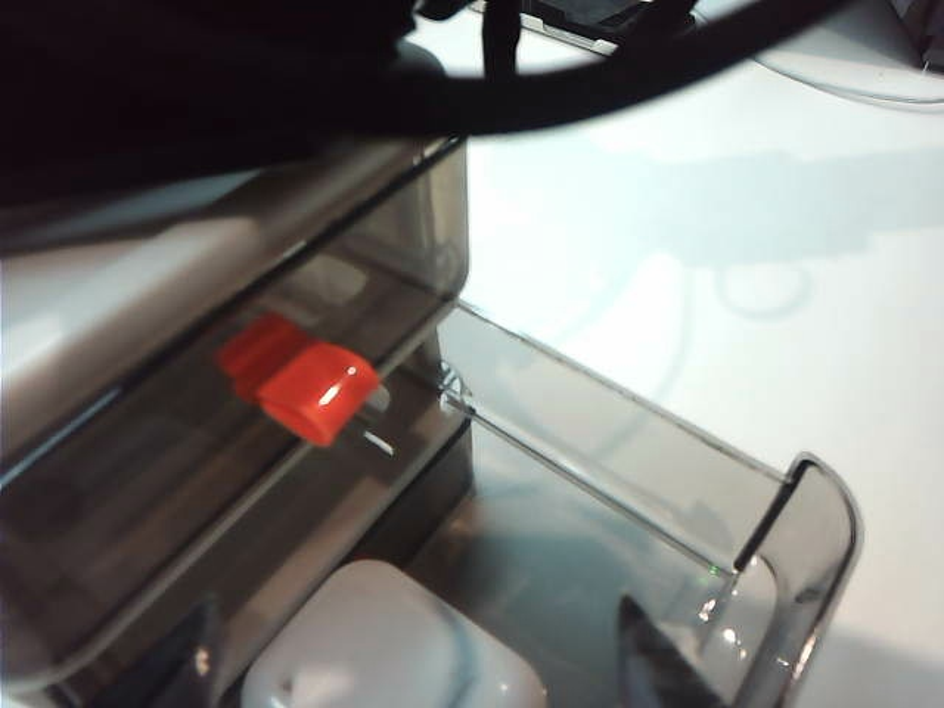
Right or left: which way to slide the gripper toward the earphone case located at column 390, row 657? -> Left!
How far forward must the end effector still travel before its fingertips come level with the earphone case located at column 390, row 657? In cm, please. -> Close to 2.6 cm.
